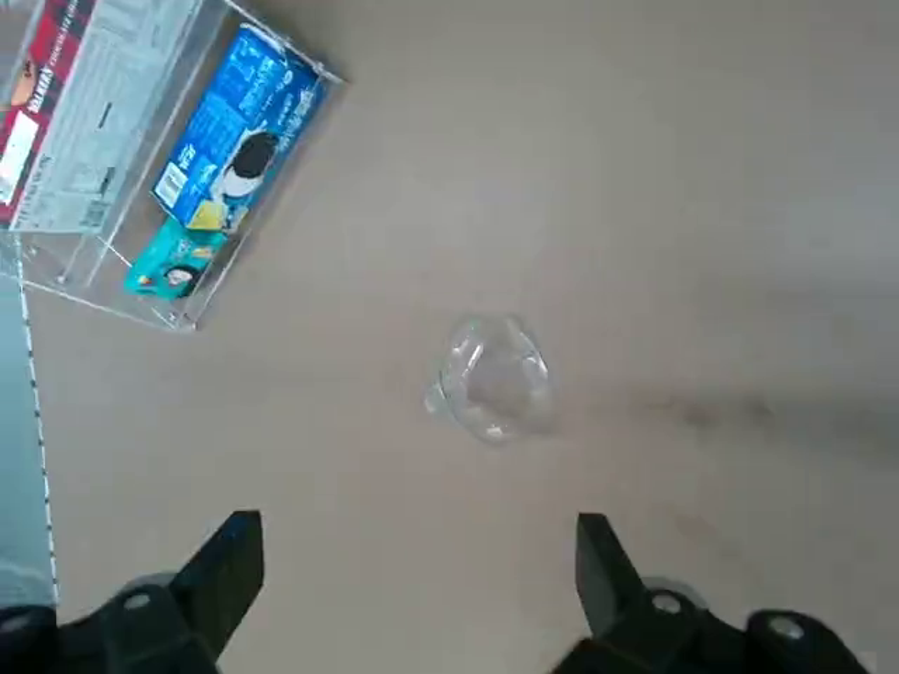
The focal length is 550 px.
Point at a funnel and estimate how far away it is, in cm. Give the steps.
Location: (492, 378)
Opposite edges: (476, 436), (523, 328)
Span in the image = √((523 − 476)² + (436 − 328)²) = 118 px
True span ≈ 11.3 cm
Depth = focal length × true span ÷ span in the image = 550 × 11.3 ÷ 118 = 52.7 cm
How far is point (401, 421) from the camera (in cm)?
54.2
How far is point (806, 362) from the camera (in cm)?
42.2
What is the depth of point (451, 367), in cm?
51.6
